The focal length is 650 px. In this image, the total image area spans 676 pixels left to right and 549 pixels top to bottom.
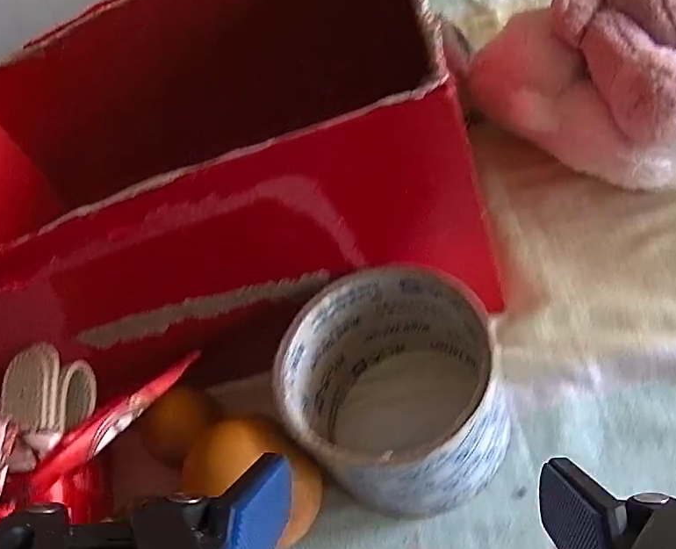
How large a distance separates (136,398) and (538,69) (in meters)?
0.230

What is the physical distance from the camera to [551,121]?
28.2 cm

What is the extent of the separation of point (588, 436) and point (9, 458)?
0.777 ft

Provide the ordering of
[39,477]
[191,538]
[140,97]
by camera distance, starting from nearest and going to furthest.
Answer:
[191,538]
[39,477]
[140,97]

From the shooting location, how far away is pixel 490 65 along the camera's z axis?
30.4cm

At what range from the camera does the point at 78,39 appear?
1.185 feet

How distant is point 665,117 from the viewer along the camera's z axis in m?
0.228

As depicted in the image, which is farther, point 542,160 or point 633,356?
point 542,160

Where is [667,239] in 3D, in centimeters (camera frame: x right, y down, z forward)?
(15.5, -1.8, 28.3)

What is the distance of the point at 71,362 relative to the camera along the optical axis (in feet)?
0.932

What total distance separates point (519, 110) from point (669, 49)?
75 mm

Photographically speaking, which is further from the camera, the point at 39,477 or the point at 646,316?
the point at 646,316

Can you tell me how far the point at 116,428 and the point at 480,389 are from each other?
14.9cm

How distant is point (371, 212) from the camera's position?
234mm

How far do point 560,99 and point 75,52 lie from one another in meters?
0.284

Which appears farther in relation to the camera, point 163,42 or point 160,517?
point 163,42

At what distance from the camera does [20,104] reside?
0.391m

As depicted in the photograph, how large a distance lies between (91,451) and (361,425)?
11.6 cm

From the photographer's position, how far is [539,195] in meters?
0.322

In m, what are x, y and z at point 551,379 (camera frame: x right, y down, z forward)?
(0.090, 0.044, 0.263)

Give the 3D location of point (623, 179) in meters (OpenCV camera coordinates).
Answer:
(0.127, -0.044, 0.273)

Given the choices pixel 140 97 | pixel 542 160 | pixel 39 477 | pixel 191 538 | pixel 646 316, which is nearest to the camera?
pixel 191 538

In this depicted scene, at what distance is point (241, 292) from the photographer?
0.860 ft
